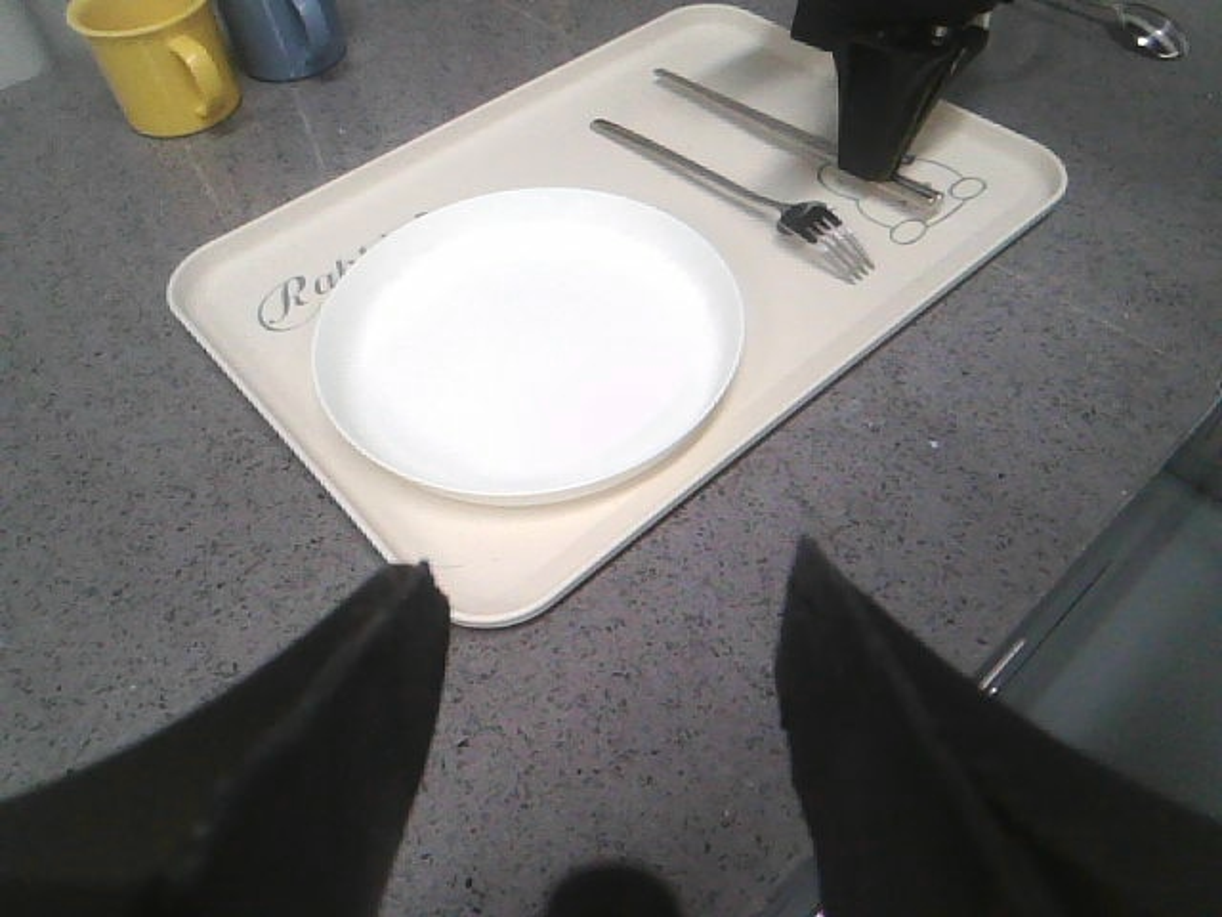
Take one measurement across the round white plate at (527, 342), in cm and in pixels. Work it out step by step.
Real size ≈ 18.1 cm
Edges: (313, 358), (742, 334)
Size in pixels = √((742 - 313)² + (358 - 334)²) = 430 px
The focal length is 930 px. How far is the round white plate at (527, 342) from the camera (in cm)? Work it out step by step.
Depth = focal length · real size / size in pixels = 930 · 18.1 / 430 = 39.1 cm
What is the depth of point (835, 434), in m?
0.378
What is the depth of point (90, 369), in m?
0.429
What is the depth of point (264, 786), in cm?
7.2
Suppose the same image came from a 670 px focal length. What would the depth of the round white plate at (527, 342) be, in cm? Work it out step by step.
Depth = focal length · real size / size in pixels = 670 · 18.1 / 430 = 28.2 cm
